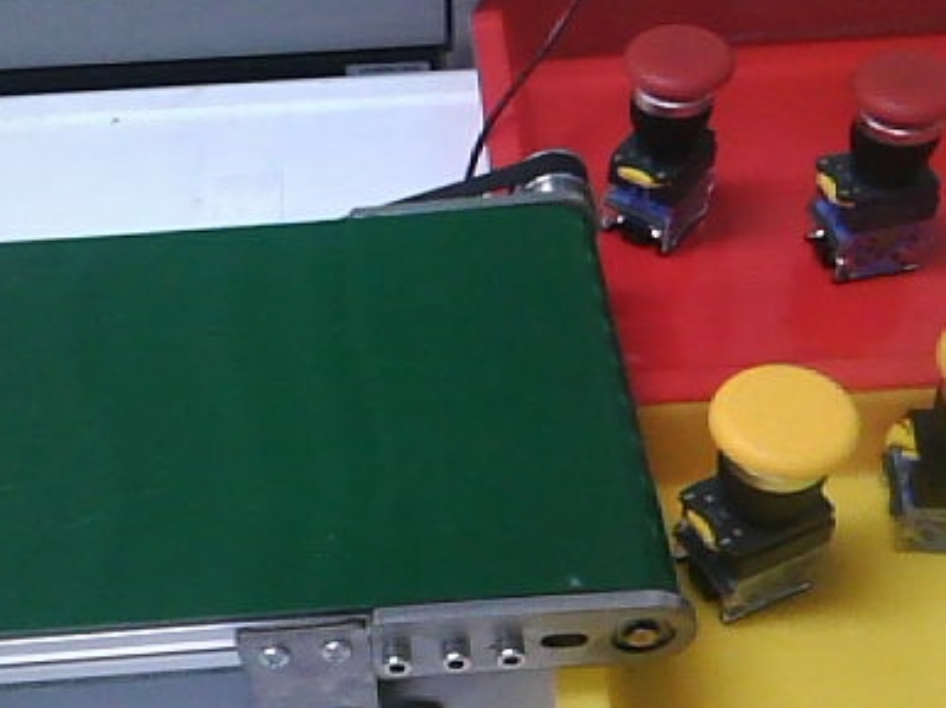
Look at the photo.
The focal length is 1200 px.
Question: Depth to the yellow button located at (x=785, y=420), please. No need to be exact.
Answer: 316 mm

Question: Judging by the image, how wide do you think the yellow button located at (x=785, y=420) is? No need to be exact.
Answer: 37 mm

